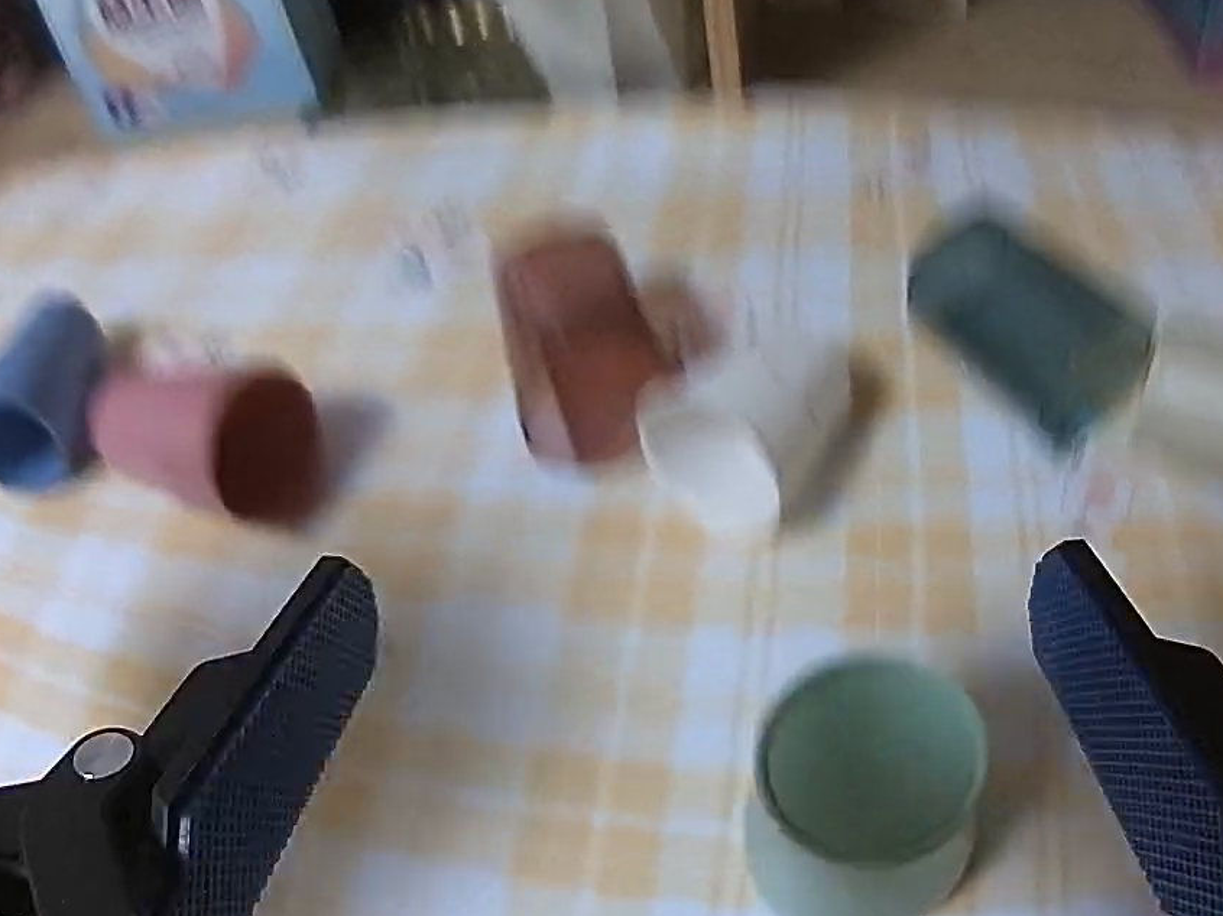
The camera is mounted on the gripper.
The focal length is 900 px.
Question: Suppose this picture is shown in an ordinary, unmirrored preview. Does the white cup located at (769,445) appear on the left or right side of the pink cup located at (216,439)?
A. right B. left
Answer: A

Question: Should the operator aim the camera further left or right to push the pink cup located at (216,439) out of the frame sooner?
A. right B. left
Answer: A

Question: Using a heat-style depth colormap where near is light and far is dark, would the pink cup located at (216,439) or the green cup located at (857,824) be the lighter patch? Pick the pink cup located at (216,439) or the green cup located at (857,824).
A. the pink cup B. the green cup
Answer: B

Question: Does the green cup located at (857,824) fall short of being as close to the camera as the white cup located at (769,445)?
A. no B. yes
Answer: A

